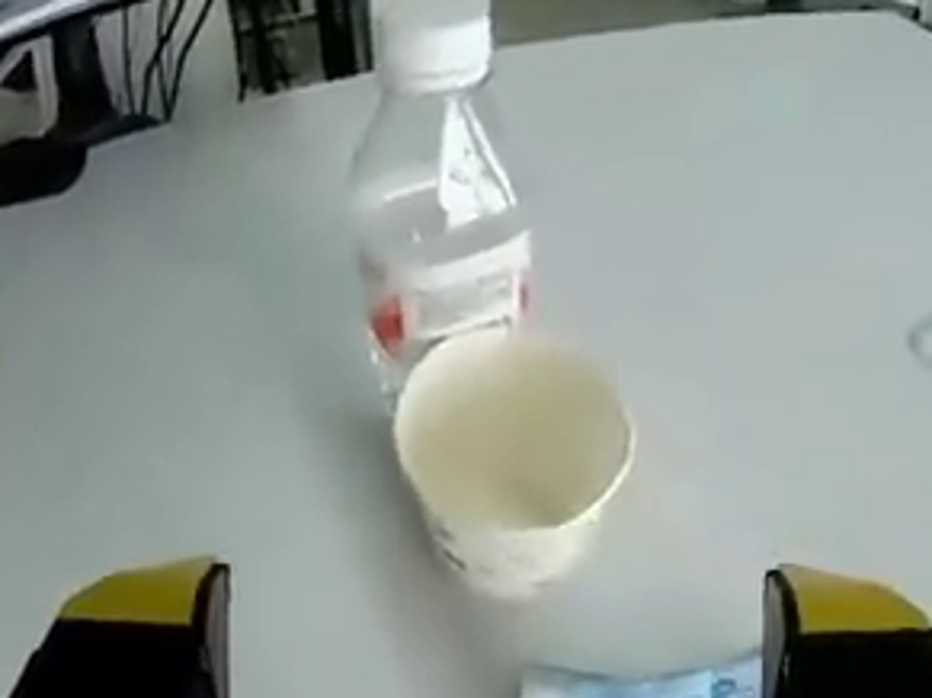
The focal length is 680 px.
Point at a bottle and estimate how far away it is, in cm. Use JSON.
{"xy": [440, 222], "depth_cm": 19.3}
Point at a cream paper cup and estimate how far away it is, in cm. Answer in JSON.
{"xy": [510, 427], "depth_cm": 22.6}
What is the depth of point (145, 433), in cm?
27.7
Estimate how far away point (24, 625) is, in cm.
19.7
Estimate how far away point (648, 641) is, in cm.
21.0
